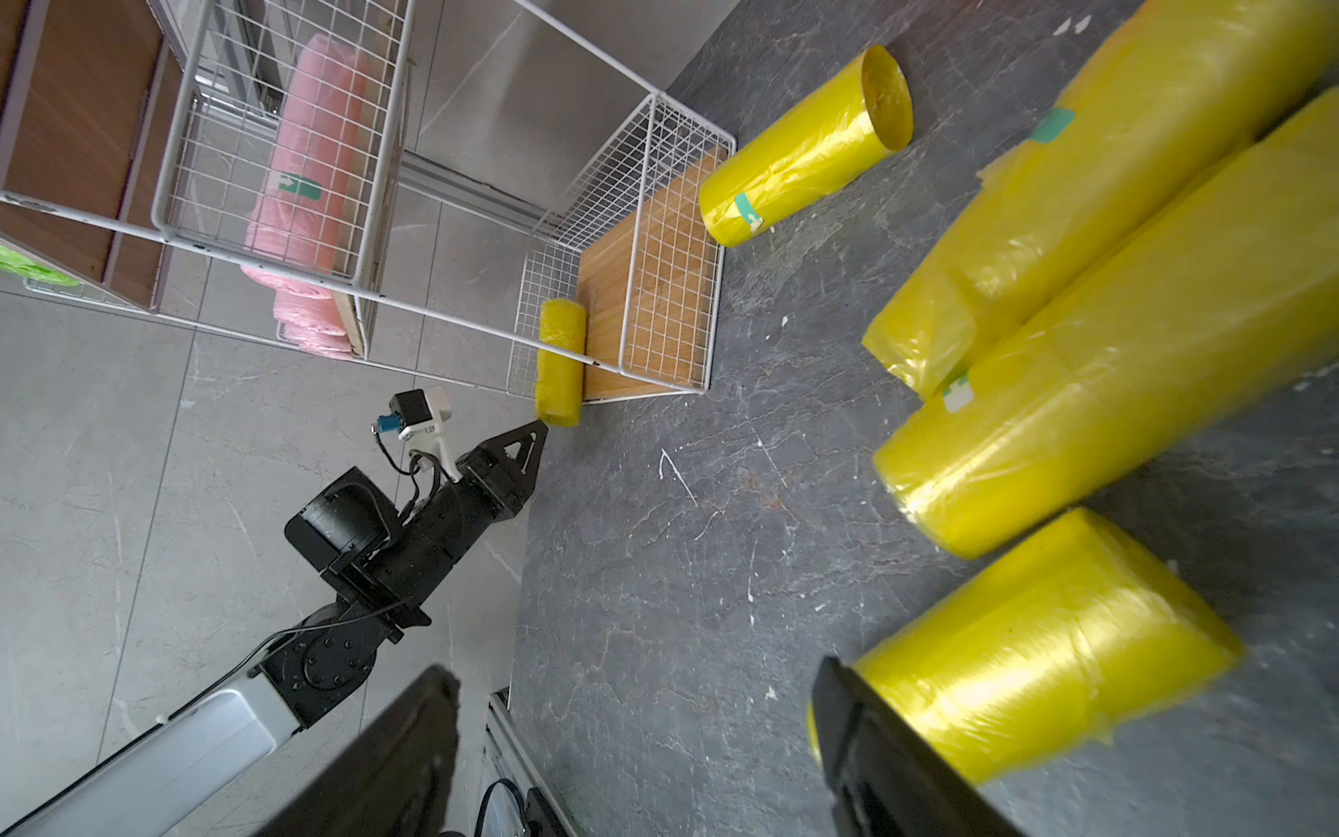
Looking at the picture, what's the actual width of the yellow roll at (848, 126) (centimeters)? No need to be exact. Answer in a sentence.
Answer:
The physical width of the yellow roll at (848, 126) comes out to 5cm.
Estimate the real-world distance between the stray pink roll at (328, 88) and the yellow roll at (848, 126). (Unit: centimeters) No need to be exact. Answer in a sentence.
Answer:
Taking depth into account, the stray pink roll at (328, 88) and the yellow roll at (848, 126) are 29cm apart.
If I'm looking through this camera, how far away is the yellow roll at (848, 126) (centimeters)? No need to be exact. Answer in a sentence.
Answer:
In camera coordinates, the yellow roll at (848, 126) has a depth of 24cm.
